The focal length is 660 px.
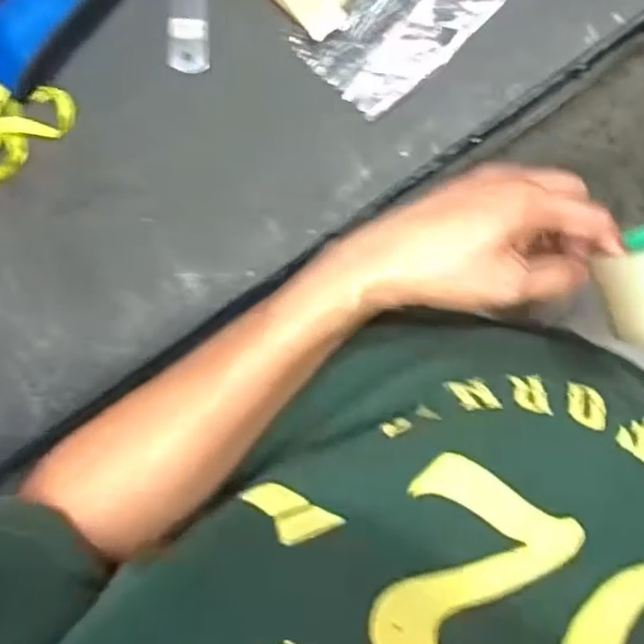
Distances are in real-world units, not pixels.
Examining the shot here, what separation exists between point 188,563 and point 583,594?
0.161 metres

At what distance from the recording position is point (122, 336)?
1.882 ft

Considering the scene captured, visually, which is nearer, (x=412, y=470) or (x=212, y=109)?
(x=412, y=470)

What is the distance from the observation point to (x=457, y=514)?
306 millimetres

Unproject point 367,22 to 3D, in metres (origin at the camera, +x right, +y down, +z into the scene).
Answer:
(0.036, -0.240, 0.487)

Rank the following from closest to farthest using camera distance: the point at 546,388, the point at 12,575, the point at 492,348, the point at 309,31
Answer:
the point at 12,575 < the point at 546,388 < the point at 492,348 < the point at 309,31

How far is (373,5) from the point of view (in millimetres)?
484

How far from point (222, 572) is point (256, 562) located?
14 mm

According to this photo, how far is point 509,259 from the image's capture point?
0.328 metres

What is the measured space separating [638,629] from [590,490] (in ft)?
0.182

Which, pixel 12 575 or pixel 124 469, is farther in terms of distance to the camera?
pixel 124 469

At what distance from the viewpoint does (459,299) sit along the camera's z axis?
333 mm

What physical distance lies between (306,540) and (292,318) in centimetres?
10.9

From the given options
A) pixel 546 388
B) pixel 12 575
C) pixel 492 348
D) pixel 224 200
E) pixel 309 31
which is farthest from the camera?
pixel 224 200

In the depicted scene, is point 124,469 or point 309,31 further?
point 309,31

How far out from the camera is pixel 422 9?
47.7 cm

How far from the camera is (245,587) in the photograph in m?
0.262

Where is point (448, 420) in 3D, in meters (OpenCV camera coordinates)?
(0.063, 0.045, 0.331)

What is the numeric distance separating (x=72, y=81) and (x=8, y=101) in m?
0.061

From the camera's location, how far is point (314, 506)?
30.4 centimetres

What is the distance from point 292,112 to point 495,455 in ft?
1.048

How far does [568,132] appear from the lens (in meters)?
1.272

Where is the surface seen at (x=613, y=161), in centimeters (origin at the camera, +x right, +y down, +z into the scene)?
(59.5, -33.0, 125.4)
